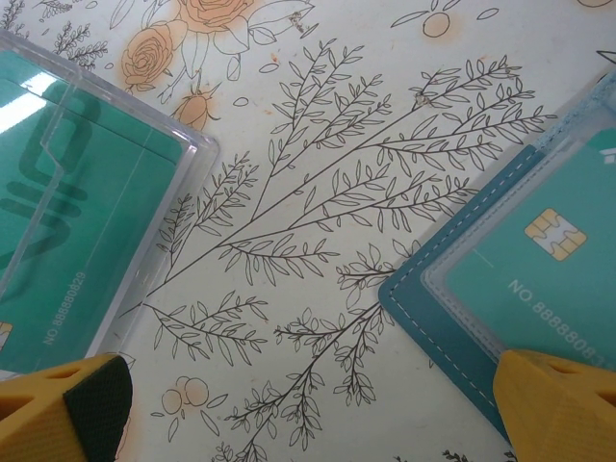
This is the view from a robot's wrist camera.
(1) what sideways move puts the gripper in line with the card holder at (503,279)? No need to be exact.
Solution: 5 cm to the right
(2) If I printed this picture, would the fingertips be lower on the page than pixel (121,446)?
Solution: no
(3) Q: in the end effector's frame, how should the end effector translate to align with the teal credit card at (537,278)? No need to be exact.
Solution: 6 cm to the right and 2 cm up
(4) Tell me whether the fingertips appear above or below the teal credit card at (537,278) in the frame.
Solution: below
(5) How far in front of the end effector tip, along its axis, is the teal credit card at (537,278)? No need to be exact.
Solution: 1 cm
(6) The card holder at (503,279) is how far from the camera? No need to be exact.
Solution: 10 cm
